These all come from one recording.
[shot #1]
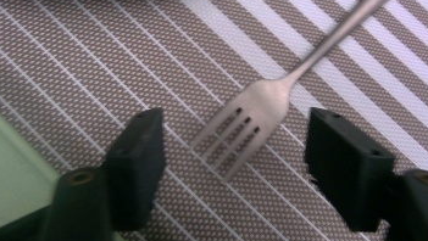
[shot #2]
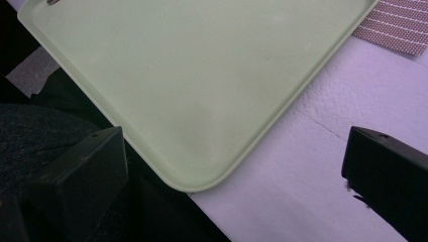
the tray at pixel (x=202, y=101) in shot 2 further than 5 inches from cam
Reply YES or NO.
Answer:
YES
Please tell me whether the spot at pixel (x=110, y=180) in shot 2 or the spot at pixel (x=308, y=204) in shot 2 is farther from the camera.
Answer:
The spot at pixel (x=308, y=204) in shot 2
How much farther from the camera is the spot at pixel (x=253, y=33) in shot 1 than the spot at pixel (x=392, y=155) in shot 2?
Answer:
2.4 inches
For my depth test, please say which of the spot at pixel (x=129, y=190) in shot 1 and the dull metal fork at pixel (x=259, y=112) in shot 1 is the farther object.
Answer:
The dull metal fork at pixel (x=259, y=112) in shot 1
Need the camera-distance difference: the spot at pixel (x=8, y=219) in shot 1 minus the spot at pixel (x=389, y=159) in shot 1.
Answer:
1.0 inches
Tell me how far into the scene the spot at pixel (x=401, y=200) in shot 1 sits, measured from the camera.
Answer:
2.5 inches
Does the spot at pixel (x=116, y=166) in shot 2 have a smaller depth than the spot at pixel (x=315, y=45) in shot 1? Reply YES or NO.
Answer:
YES
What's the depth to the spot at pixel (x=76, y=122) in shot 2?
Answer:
10.2 inches
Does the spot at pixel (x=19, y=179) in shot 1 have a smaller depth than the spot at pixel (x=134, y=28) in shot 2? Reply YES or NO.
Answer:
YES
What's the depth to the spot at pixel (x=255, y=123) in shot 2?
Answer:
7.1 inches
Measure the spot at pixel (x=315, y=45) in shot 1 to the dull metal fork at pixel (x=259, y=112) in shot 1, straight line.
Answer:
1.9 inches
